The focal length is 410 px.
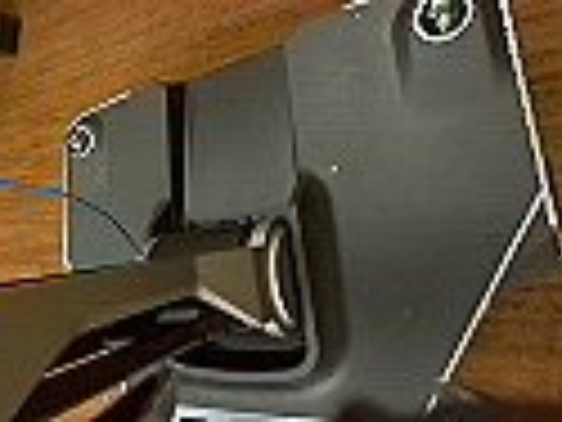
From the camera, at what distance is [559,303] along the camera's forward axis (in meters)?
0.544

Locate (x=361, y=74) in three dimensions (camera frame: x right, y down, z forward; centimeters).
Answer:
(9.0, -15.5, 46.8)

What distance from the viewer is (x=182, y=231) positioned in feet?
1.866

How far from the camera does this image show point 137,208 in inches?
23.21

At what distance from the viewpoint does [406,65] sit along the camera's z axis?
44.9 centimetres

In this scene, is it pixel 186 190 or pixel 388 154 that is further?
pixel 186 190

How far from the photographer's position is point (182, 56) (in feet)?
2.552

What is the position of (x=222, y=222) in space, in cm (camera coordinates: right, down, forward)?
(-8.1, 1.6, 55.7)

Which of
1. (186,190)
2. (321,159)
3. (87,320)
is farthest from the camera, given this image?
(186,190)

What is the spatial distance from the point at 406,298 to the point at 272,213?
190mm

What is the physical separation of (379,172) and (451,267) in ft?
0.388

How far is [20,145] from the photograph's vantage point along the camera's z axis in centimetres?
101.2

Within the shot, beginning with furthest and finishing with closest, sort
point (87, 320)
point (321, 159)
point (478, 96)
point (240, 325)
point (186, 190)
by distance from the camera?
point (186, 190), point (321, 159), point (478, 96), point (240, 325), point (87, 320)

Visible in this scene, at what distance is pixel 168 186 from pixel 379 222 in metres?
0.298

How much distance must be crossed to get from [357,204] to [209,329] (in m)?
0.212

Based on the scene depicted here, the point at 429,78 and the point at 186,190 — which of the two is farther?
the point at 186,190

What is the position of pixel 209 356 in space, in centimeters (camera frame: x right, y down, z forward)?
(-9.3, 18.9, 51.7)

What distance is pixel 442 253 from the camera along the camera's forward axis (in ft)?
1.362

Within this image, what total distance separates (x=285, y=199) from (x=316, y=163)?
6.9 centimetres

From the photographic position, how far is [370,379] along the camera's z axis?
1.386ft

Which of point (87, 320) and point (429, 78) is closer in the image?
point (87, 320)

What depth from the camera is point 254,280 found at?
0.379 meters

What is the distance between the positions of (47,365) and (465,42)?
0.453m
